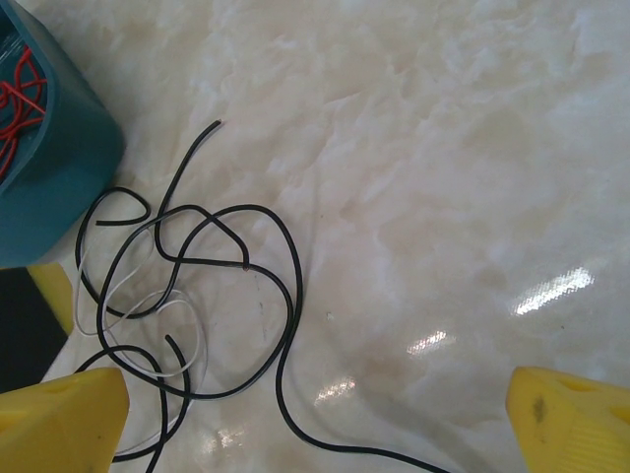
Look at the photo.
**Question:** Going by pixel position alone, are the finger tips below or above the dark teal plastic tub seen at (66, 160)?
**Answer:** below

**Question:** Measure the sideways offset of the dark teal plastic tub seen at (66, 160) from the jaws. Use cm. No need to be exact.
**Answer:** left 15

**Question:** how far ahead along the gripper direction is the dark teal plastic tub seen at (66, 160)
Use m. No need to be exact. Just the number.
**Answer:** 0.17

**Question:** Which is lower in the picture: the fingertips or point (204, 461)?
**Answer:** point (204, 461)

